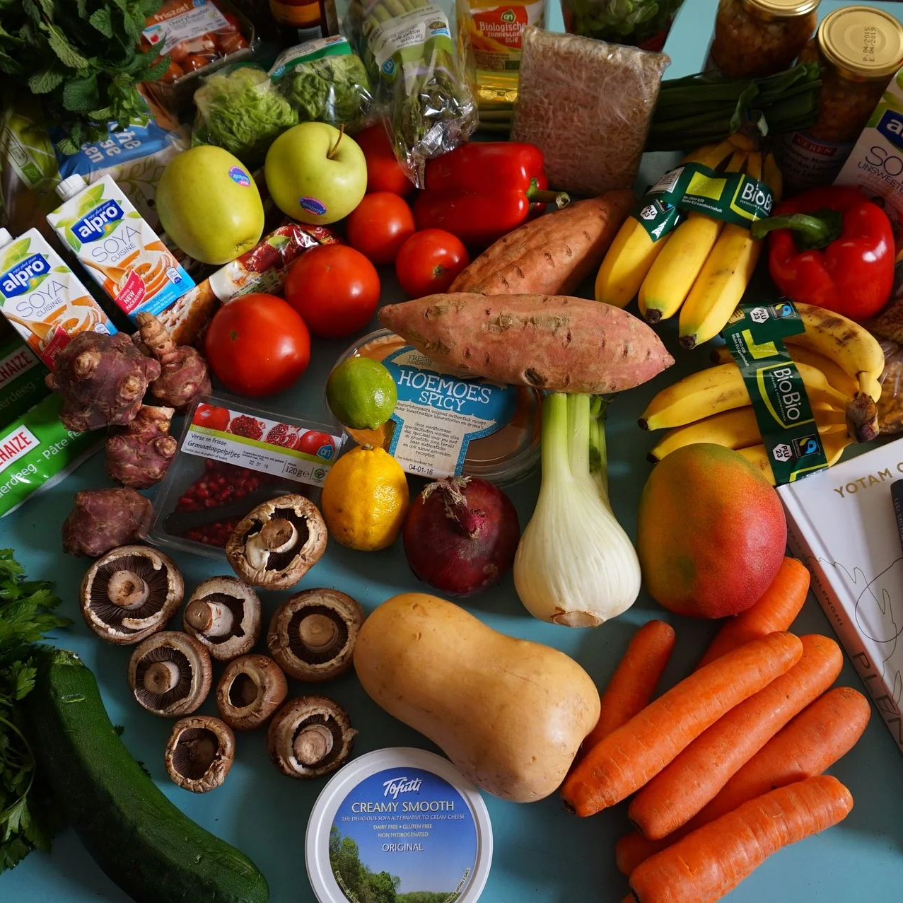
Which lies at the greater depth: the zucchini @ column 124, row 799 or the bunch of bananas @ column 821, row 370?
=> the bunch of bananas
What's the depth to the spot at column 898, row 357? Use millimeters.
=> roughly 687 millimeters
From the camera, how far is the cookbook with white cover @ column 877, row 565? Use millimeters.
=> roughly 642 millimeters
Are the camera and the spot at column 497, row 182 separated by more than 300 millimeters? (Y/N)
=> Y
If I'm looking through this camera, how far away is the spot at column 648, row 682? Use millimeters.
=> roughly 624 millimeters
The spot at column 764, row 66 is how far from the camera? Use millimeters.
=> roughly 697 millimeters
Could you work out the distance between the bunch of bananas @ column 821, row 370 and the cookbook with white cover @ column 877, row 565? Use millimeters.
=> roughly 147 millimeters
